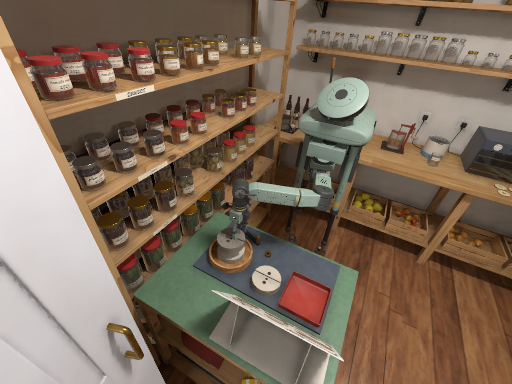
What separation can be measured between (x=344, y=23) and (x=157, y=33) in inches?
65.45

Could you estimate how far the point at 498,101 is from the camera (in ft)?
6.014

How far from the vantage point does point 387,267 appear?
2.159m

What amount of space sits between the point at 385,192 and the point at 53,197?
279.2 centimetres

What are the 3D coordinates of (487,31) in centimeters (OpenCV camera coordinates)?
(159.2, -110.3, 168.1)

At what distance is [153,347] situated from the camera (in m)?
1.444

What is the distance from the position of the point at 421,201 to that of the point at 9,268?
2.936 m

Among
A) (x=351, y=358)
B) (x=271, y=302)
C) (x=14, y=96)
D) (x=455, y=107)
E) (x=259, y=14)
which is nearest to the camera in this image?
(x=14, y=96)

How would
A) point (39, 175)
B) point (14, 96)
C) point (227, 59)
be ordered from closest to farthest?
1. point (14, 96)
2. point (39, 175)
3. point (227, 59)

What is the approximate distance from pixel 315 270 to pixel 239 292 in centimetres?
37.7

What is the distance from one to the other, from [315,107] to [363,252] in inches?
58.68

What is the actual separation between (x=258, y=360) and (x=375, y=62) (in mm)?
2301

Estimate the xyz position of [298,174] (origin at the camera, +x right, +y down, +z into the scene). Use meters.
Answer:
(0.278, -0.114, 1.596)

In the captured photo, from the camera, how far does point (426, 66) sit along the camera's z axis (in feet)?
5.711

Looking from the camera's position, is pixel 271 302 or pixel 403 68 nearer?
pixel 271 302

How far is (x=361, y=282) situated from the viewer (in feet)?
6.632

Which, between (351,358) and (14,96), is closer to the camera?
(14,96)

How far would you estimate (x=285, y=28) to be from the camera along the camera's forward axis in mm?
2155

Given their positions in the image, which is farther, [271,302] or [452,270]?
[452,270]

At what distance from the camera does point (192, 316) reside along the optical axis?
3.198 feet

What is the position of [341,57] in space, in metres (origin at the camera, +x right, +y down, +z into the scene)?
(0.756, -1.189, 2.161)

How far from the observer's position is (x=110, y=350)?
23.43 inches

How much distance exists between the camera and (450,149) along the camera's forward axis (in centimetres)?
213.0
